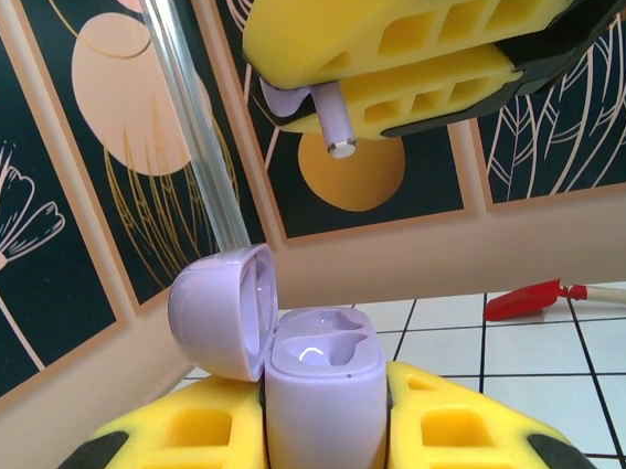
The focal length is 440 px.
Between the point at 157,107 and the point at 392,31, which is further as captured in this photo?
the point at 157,107

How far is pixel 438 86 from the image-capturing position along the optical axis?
10.9cm

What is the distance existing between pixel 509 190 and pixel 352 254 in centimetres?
26.7

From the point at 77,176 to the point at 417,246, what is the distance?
0.497 metres

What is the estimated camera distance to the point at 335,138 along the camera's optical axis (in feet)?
0.287

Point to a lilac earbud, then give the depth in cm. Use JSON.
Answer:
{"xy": [333, 125], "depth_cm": 8.8}

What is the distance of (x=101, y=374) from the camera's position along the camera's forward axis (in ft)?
1.803

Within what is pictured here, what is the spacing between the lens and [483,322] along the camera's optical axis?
21.39 inches

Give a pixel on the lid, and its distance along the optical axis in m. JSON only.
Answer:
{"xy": [222, 310], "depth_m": 0.069}

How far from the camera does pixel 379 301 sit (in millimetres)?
747

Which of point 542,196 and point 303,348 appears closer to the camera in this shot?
point 303,348

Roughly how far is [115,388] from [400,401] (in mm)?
581

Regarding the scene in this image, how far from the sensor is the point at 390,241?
0.711 metres

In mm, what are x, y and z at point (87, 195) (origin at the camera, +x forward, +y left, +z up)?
(572, 294, 51)

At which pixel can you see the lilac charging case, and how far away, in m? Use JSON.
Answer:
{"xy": [326, 391], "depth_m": 0.064}

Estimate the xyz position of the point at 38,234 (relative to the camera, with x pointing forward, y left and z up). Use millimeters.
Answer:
(506, 317, 0)

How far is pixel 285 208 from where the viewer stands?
0.769 meters

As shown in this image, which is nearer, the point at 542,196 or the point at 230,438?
the point at 230,438

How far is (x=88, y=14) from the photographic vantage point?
612 millimetres

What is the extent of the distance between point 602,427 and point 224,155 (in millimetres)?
654
